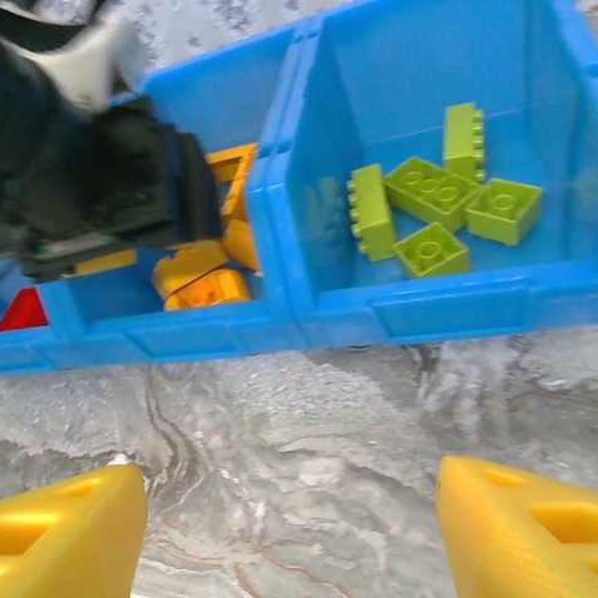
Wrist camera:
Checking the blue tray located at <348, 87> against the lime green brick located at <505, 211>, the one nearer my gripper is the lime green brick.
